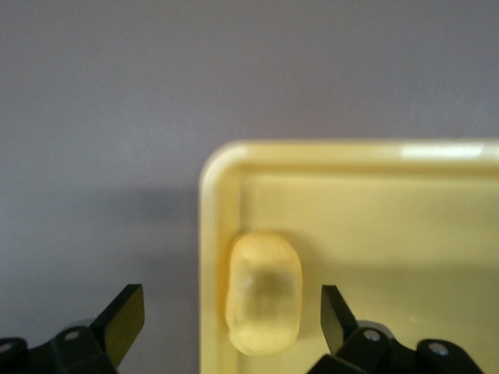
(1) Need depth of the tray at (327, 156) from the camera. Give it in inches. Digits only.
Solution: 8.9
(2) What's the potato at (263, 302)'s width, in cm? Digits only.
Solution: 5.9
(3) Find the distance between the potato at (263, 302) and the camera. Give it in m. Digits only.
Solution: 0.233
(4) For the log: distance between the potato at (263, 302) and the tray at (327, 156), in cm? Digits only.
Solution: 12.2
